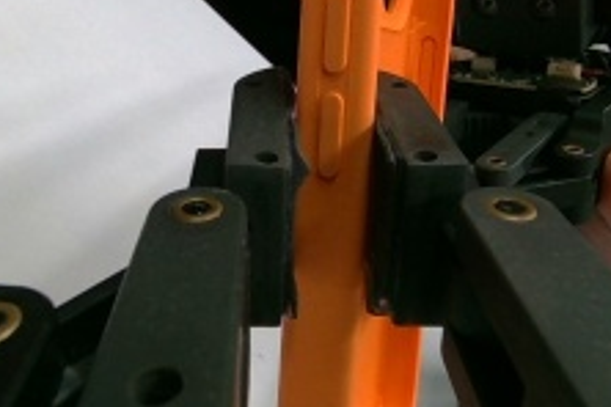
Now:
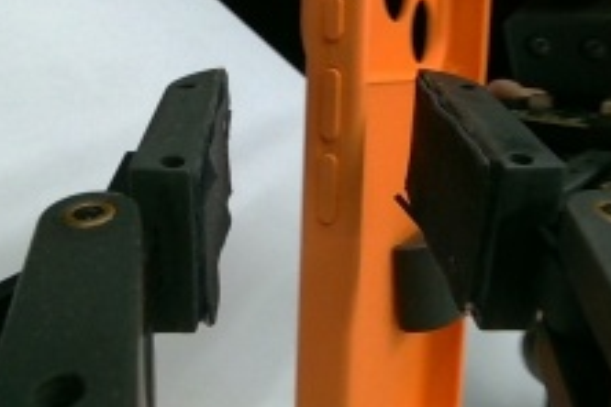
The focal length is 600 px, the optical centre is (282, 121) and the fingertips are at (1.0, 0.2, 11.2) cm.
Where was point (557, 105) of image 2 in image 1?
[500, 68]
